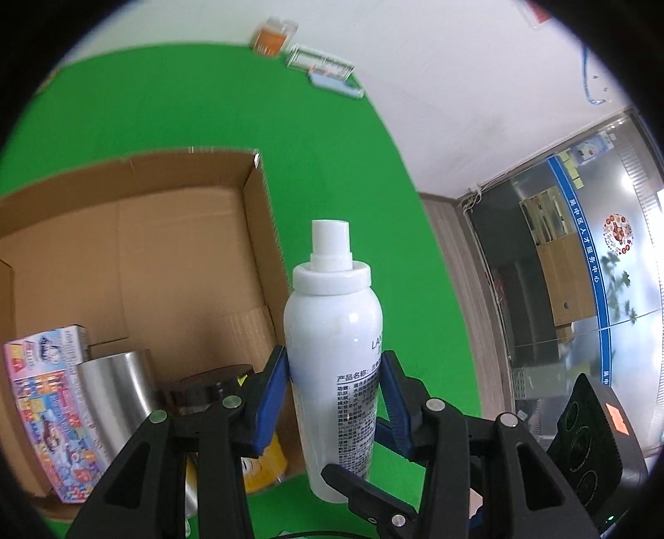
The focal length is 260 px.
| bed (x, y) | no bed in view |
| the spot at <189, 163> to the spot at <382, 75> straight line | 30.4 inches |
